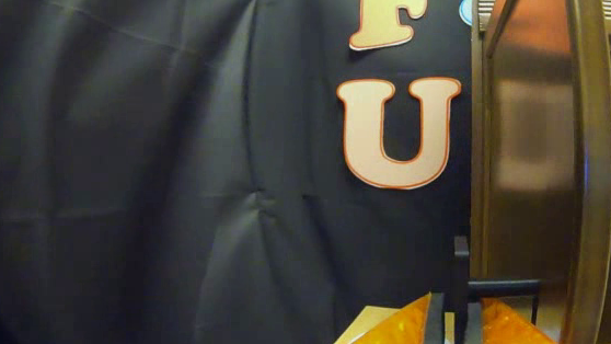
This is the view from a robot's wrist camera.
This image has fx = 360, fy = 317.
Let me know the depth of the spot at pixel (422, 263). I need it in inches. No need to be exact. 36 in
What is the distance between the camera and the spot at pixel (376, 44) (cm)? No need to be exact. 88 cm
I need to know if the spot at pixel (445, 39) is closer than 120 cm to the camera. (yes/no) Yes
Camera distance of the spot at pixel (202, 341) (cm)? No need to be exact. 80 cm
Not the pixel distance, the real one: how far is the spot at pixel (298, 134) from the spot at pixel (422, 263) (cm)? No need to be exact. 53 cm
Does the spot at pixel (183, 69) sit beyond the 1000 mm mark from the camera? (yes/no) No
